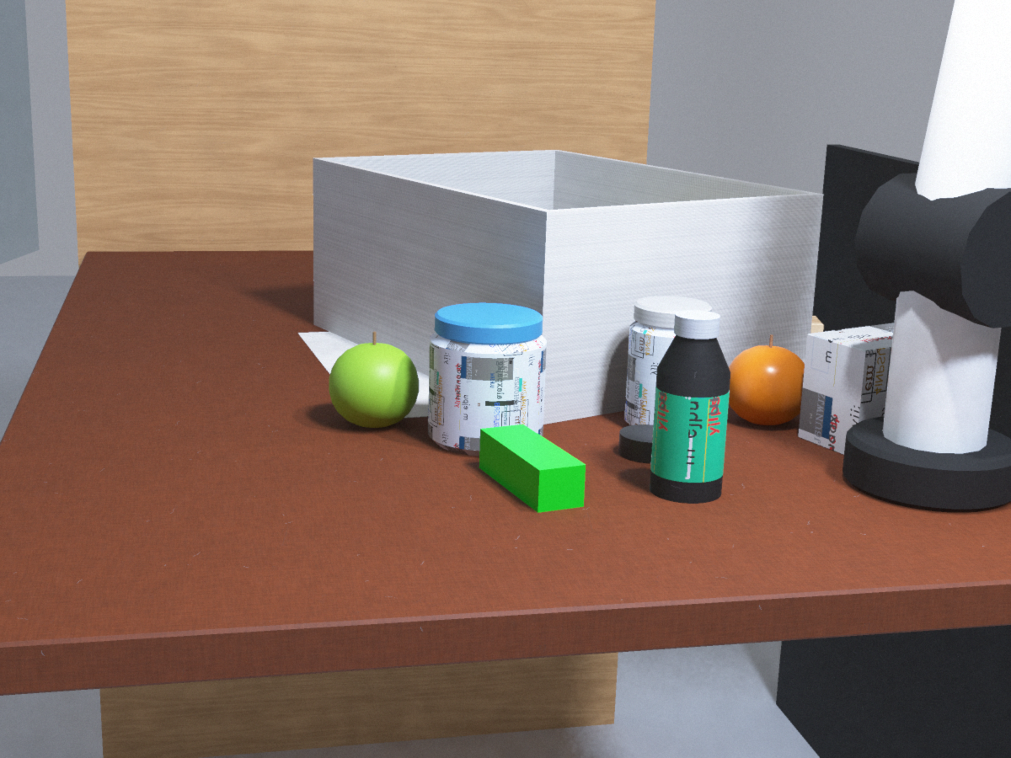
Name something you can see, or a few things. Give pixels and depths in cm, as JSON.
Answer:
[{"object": "bottle", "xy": [691, 413], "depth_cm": 90.6}, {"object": "block", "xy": [532, 467], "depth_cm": 89.8}]

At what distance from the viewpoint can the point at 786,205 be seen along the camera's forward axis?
1.184 m

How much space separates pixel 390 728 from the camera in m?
2.044

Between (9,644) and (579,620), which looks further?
(579,620)

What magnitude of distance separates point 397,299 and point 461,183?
250 millimetres

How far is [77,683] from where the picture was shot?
0.705 meters

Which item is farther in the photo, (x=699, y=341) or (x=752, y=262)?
(x=752, y=262)

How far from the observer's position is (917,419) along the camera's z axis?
3.065 feet

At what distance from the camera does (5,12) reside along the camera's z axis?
553.1 cm

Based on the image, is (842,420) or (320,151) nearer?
(842,420)

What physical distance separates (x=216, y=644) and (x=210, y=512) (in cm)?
17.6

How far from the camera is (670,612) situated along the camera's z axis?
30.22 inches

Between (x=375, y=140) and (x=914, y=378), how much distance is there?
1.040 m

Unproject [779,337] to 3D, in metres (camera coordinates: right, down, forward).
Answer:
(0.244, -0.037, 1.217)

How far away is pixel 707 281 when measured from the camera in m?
1.152

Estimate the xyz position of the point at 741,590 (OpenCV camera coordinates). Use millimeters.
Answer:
(135, 121, 784)

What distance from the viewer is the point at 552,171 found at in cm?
151.9

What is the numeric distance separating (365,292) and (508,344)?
0.349 m
